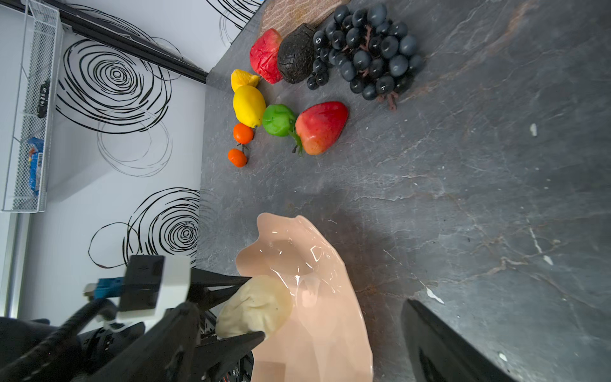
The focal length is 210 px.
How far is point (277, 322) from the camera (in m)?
0.242
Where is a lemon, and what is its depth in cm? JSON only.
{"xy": [249, 102], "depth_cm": 40.6}
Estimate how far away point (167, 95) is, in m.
0.737
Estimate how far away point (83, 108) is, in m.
0.598
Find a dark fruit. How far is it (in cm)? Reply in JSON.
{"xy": [389, 48], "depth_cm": 21.0}
